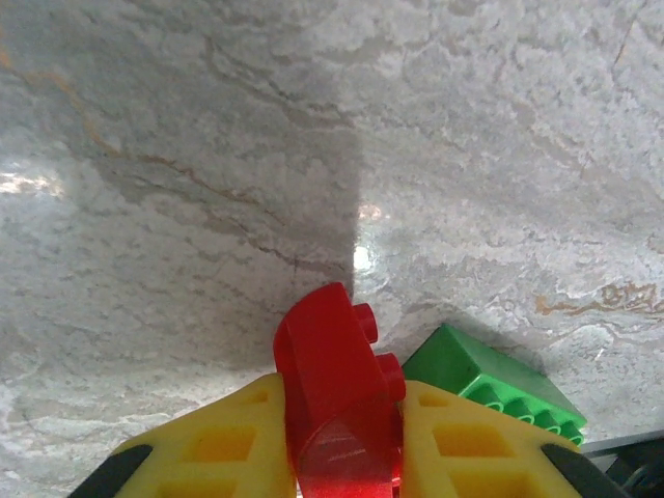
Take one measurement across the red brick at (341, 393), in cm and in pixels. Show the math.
Actual size ~ 2.4 cm
Edge pixels: (285, 402), (404, 383)
Size in pixels = sqrt((404 - 285)**2 + (402 - 383)**2) = 121 px
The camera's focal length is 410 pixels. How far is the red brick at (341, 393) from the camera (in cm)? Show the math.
Distance from the camera = focal length * actual size / size in pixels = 410 * 2.4 / 121 = 8.1 cm
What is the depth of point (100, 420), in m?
0.097
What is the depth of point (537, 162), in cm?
9.5
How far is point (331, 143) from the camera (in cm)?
7.8
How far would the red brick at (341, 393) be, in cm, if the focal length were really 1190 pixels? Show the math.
Distance from the camera = focal length * actual size / size in pixels = 1190 * 2.4 / 121 = 23.6 cm
